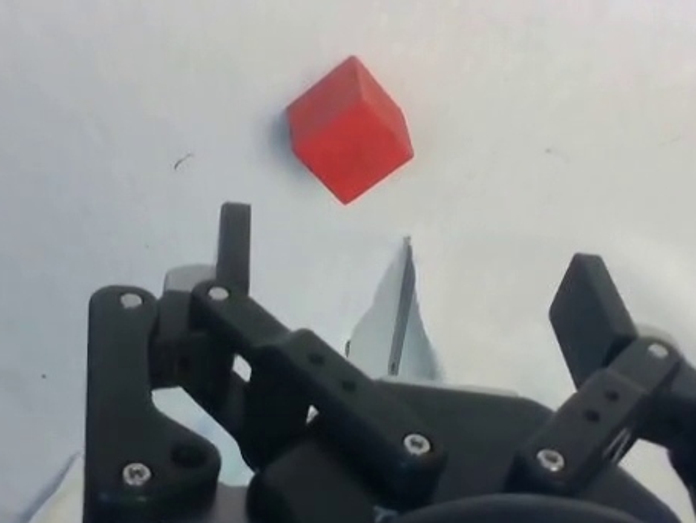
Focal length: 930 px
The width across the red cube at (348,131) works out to 0.063m.
